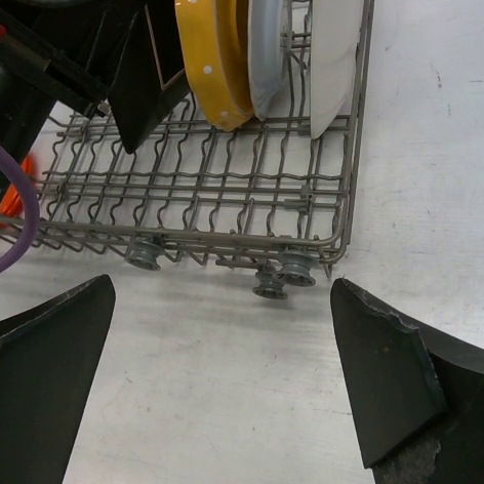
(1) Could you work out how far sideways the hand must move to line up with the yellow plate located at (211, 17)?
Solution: left 1.4 centimeters
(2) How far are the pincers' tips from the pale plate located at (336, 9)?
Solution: 22.4 centimeters
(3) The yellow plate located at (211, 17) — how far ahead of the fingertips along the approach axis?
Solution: 22.7 centimeters
